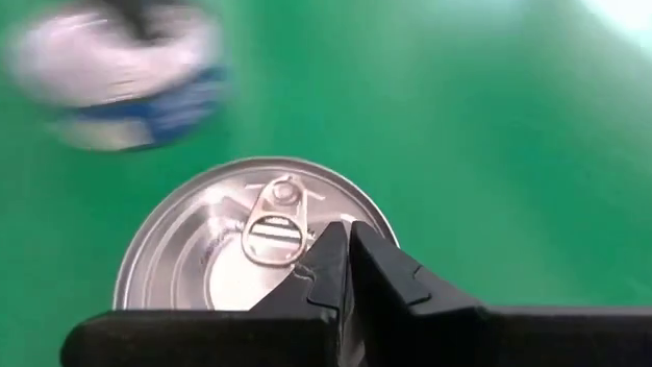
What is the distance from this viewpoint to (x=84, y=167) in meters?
0.154

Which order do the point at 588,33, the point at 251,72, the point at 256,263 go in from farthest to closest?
the point at 588,33 > the point at 251,72 > the point at 256,263

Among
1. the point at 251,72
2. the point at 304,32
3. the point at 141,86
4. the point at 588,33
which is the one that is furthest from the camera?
the point at 588,33

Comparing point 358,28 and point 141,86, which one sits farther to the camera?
point 358,28

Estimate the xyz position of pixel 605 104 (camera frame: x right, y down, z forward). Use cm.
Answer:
(16.9, -4.8, 20.5)

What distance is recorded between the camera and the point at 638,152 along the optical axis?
7.30 inches

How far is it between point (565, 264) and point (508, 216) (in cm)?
2.9

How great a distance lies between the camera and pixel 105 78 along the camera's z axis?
135 millimetres

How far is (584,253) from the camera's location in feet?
0.493

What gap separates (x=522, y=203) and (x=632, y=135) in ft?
0.308

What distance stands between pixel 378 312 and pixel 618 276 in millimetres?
133

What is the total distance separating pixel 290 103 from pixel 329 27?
7.6 centimetres

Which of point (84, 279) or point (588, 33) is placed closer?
point (84, 279)

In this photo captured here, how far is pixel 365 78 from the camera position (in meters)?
0.201

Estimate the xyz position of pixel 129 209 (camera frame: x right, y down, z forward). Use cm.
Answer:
(-8.5, 1.1, 14.5)

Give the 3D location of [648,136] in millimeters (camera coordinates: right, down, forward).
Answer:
(184, -27, 193)

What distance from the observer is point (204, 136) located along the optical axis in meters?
0.169

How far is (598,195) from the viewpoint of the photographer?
168mm

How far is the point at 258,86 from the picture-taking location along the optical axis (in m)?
0.191

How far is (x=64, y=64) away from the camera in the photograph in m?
0.137

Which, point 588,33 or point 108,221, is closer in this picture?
point 108,221

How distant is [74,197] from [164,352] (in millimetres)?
145

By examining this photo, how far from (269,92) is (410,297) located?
0.502 ft
